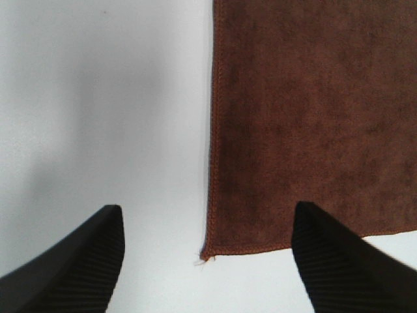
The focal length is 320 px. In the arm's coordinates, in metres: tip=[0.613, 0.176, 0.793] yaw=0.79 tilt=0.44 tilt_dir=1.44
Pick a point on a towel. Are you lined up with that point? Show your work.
Towel: at (312, 118)
Where the gripper would land: (163, 185)
Offset right in the image ≈ 0.102 m
Offset up in the image ≈ 0.039 m
Image right, in the arm's axes = (cos(yaw), sin(yaw)) = (cos(0.79), sin(0.79)) = (0.704, 0.710)
Image up, in the arm's axes = (-sin(yaw), cos(yaw)) = (-0.710, 0.704)
Move = offset right × image right + offset up × image up = 0.102 × (0.704, 0.710) + 0.039 × (-0.710, 0.704) = (0.044, 0.100) m
Goal = tip + move = (0.613, 0.176) + (0.044, 0.100) = (0.657, 0.276) m
Length of the move = √(0.044² + 0.100²) = 0.109 m
Lined up (within 0.02 m)? 0.109 ≥ 0.02, so no
